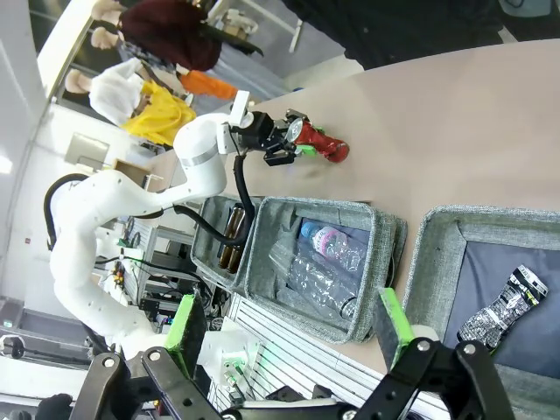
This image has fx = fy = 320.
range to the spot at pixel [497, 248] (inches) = 15
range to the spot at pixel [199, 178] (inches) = 28
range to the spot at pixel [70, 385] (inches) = 117
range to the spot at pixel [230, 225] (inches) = 35
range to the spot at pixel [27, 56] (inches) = 104
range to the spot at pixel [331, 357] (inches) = 29
